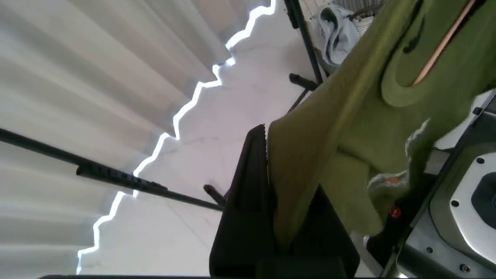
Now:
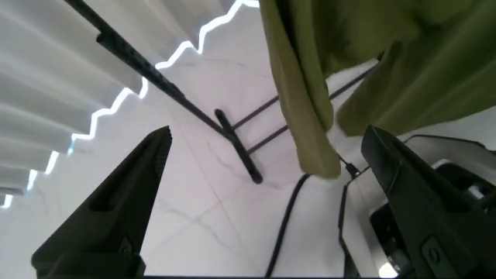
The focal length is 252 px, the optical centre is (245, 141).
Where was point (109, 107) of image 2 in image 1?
[108, 213]
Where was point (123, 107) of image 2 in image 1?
[120, 209]
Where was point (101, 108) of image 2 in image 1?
[100, 216]
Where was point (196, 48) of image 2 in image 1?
[173, 136]
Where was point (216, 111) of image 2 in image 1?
[205, 187]
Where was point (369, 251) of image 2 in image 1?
out of view
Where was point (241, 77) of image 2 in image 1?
[219, 149]
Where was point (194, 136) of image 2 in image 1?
[192, 217]
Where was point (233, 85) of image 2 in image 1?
[214, 158]
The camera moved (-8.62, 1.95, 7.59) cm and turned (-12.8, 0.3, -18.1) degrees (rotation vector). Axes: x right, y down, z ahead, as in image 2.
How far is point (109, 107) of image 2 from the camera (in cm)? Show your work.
Match in image 1: (108, 213)
Lens distortion: small
Corrected for the turn = (108, 213) rotated by (12.8, -0.3, 18.1) degrees = (102, 111)
Disparity in x = 102 - 109 = -7 px, too small to triangulate
Estimated depth ≈ 141.0 cm
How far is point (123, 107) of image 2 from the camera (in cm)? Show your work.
Match in image 1: (120, 209)
Lens distortion: small
Corrected for the turn = (120, 209) rotated by (12.8, -0.3, 18.1) degrees = (115, 111)
Disparity in x = 115 - 123 = -8 px, too small to triangulate
Estimated depth ≈ 139.7 cm
